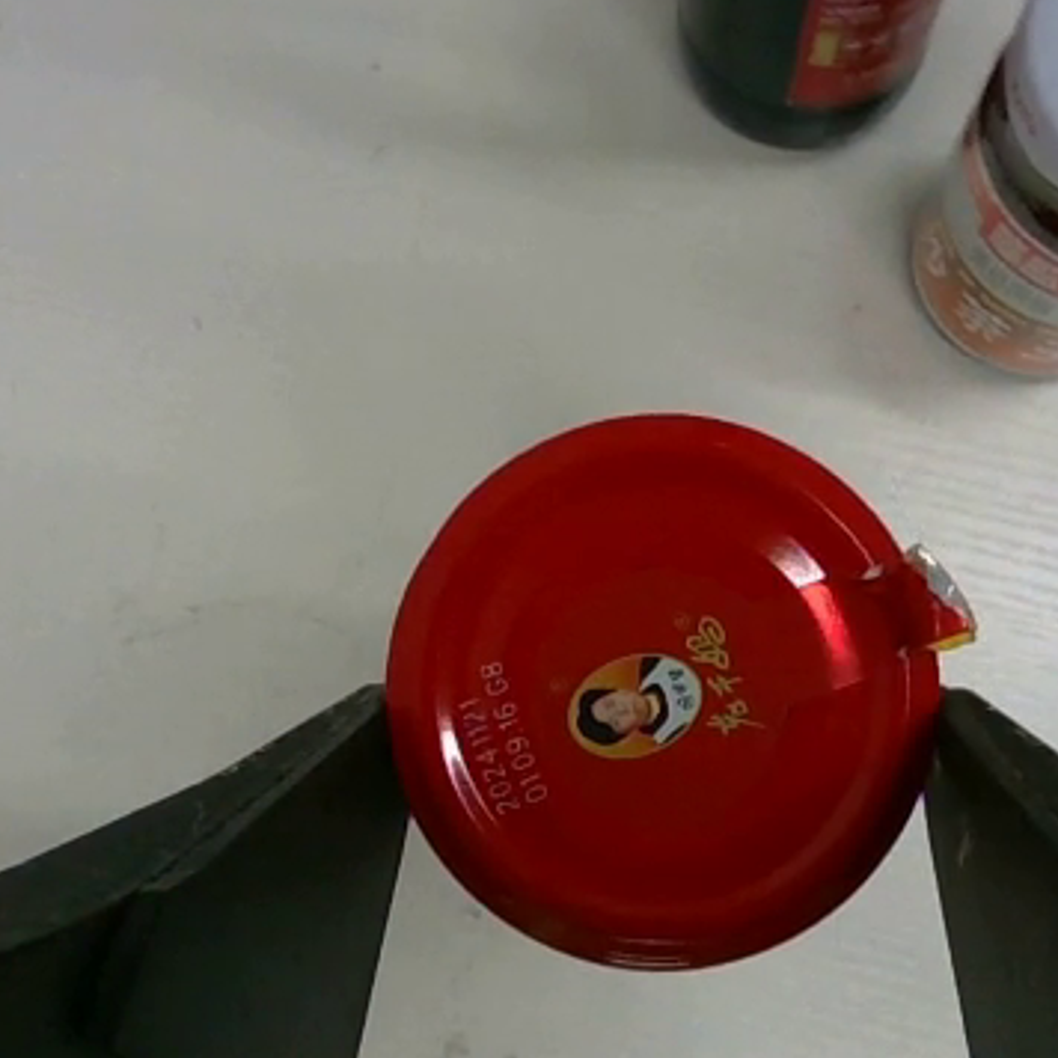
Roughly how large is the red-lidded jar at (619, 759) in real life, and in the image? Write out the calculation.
True size ≈ 6.6 cm
Edge pixels: (510, 923), (815, 465)
Size in pixels = √((815 − 510)² + (923 − 465)²) = 550 px
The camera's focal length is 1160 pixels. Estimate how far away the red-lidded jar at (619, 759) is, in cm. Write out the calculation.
Depth = focal length × true size / size in pixels = 1160 × 6.6 / 550 = 13.9 cm
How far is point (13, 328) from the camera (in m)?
0.29
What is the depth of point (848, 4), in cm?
24.0
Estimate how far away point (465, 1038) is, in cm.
26.6
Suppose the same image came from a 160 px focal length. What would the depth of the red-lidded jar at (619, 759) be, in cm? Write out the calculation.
Depth = focal length × true size / size in pixels = 160 × 6.6 / 550 = 1.9 cm
